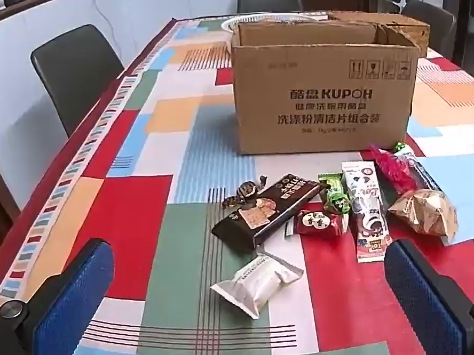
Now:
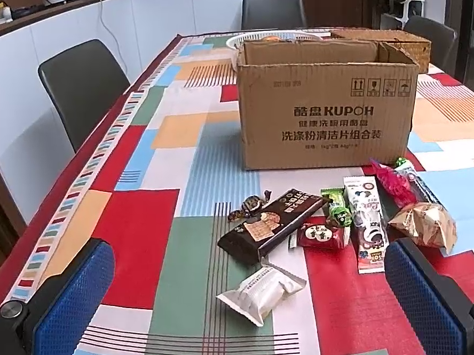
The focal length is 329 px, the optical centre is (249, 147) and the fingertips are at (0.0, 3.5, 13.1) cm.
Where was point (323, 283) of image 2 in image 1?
[321, 272]
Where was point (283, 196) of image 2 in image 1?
[279, 181]
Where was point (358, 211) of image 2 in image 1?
[357, 198]
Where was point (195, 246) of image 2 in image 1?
[188, 234]
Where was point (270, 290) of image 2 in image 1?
[265, 280]
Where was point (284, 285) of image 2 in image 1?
[280, 275]
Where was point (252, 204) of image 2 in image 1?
[247, 190]
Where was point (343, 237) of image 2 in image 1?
[341, 224]
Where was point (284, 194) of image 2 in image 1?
[280, 180]
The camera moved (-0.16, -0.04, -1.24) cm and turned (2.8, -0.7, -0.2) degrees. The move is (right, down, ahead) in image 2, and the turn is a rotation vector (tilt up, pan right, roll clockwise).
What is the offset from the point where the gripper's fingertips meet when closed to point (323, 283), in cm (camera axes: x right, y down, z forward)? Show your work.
In image 1: (321, 272)
Lens distortion: too large to triangulate
Depth by eye ≈ 28.6 cm
Right of the camera ≈ 7.0 cm
Down from the camera ≈ 12.8 cm
From the fingertips = (right, down, depth) - fingertips = (7.0, 12.8, 28.6) - (0.0, 3.5, 13.1) = (7.0, 9.3, 15.5) cm
Is that point where the fingertips would close? no
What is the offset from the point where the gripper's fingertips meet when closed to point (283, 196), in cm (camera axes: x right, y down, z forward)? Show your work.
In image 1: (279, 181)
Lens distortion: small
With the camera's turn undone = (279, 181) rotated by (-2.8, 0.7, 0.2) degrees = (283, 198)
Disparity in y = 198 - 196 = 2 px, too small to triangulate
Depth by eye ≈ 38.1 cm
Right of the camera ≈ 4.1 cm
Down from the camera ≈ 5.7 cm
From the fingertips = (right, down, depth) - fingertips = (4.1, 5.7, 38.1) - (0.0, 3.5, 13.1) = (4.1, 2.2, 25.0) cm
Is that point where the fingertips would close? no
